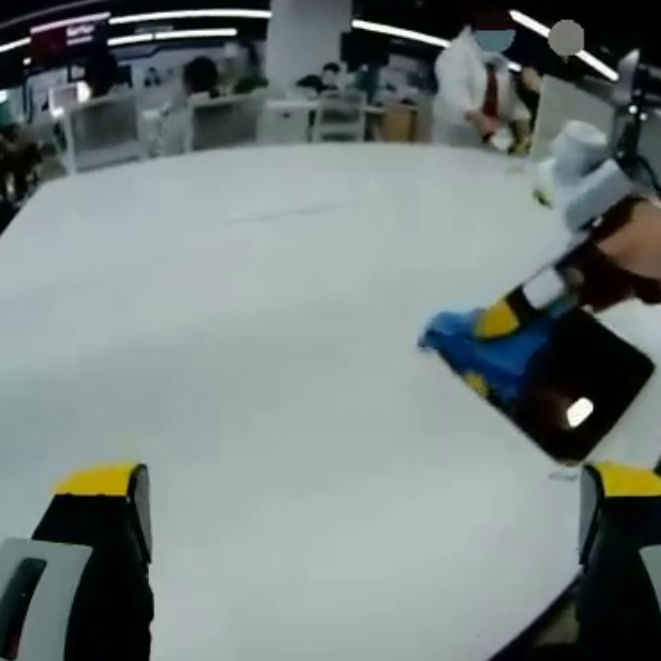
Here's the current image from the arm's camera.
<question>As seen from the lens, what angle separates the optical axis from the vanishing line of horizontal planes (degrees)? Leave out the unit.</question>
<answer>37</answer>
